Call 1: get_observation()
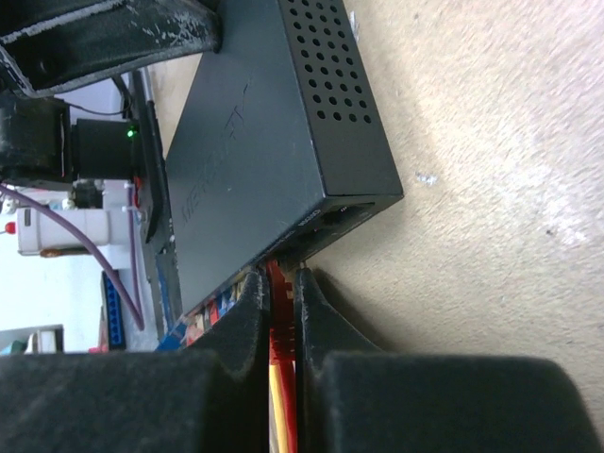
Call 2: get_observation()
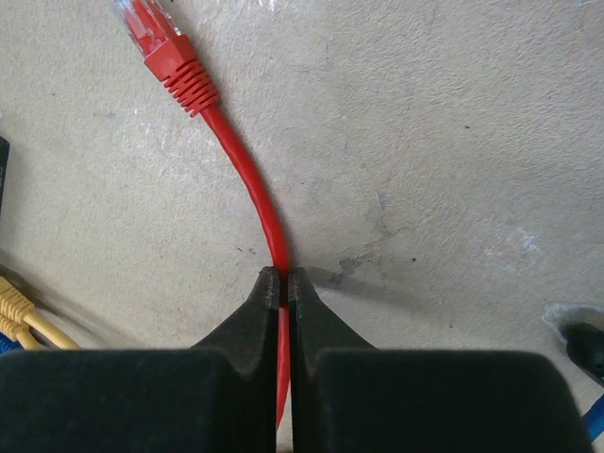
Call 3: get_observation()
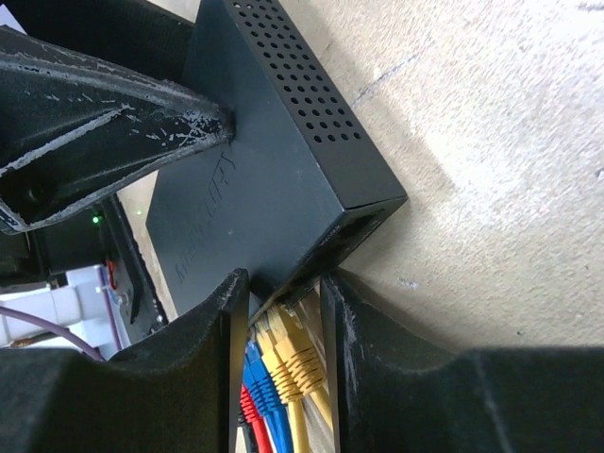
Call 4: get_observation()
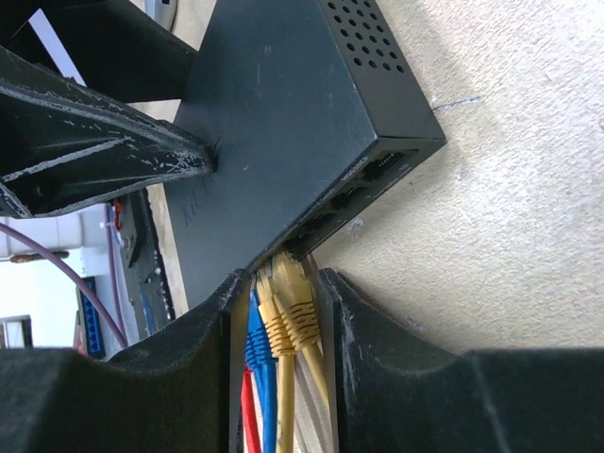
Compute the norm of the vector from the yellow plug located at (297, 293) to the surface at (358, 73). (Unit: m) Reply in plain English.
The surface at (358, 73) lies at a distance from the yellow plug located at (297, 293) of about 0.079 m.

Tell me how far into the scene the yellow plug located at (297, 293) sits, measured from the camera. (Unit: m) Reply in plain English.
The camera depth at the yellow plug located at (297, 293) is 0.148 m.

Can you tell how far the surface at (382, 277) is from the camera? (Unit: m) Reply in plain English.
From the viewpoint of this photo, the surface at (382, 277) is 0.130 m away.

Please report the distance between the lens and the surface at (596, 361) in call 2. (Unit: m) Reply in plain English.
The surface at (596, 361) in call 2 has a depth from the camera of 0.125 m.

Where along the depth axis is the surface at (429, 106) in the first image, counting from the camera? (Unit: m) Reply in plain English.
The distance from the camera to the surface at (429, 106) in the first image comes out to 0.101 m.

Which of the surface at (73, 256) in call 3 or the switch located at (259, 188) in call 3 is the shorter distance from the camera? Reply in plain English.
Of the switch located at (259, 188) in call 3 and the surface at (73, 256) in call 3, the one nearer the lens is the switch located at (259, 188) in call 3.

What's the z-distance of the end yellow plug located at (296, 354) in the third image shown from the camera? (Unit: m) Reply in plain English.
From where the picture was taken, the end yellow plug located at (296, 354) in the third image shown is about 0.148 m away.

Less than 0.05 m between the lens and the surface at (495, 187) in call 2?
no

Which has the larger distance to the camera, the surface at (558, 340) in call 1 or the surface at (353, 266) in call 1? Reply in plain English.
Of the surface at (558, 340) in call 1 and the surface at (353, 266) in call 1, the more distant from the viewpoint is the surface at (353, 266) in call 1.

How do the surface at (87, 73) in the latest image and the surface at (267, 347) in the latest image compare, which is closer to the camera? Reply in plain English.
Comparing the surface at (87, 73) in the latest image and the surface at (267, 347) in the latest image, the smaller distance from the camera belongs to the surface at (267, 347) in the latest image.

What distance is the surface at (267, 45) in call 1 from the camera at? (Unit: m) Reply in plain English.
The surface at (267, 45) in call 1 lies at roughly 0.122 m from the camera.

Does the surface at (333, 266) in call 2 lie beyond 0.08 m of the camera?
yes

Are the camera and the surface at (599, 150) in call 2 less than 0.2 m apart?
yes

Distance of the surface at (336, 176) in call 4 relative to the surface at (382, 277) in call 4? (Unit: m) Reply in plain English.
The actual distance between the surface at (382, 277) in call 4 and the surface at (336, 176) in call 4 is close to 0.042 m.

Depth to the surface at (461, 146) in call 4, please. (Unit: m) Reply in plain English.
Seen from the camera, the surface at (461, 146) in call 4 lies at a depth of 0.104 m.

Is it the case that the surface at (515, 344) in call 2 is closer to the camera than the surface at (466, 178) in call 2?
no

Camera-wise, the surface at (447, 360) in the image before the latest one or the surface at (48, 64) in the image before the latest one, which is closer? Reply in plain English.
Comparing the surface at (447, 360) in the image before the latest one and the surface at (48, 64) in the image before the latest one, the smaller distance from the camera belongs to the surface at (447, 360) in the image before the latest one.

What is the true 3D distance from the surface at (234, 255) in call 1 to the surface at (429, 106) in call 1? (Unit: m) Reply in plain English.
The vector from the surface at (234, 255) in call 1 to the surface at (429, 106) in call 1 has a length of 0.086 m.

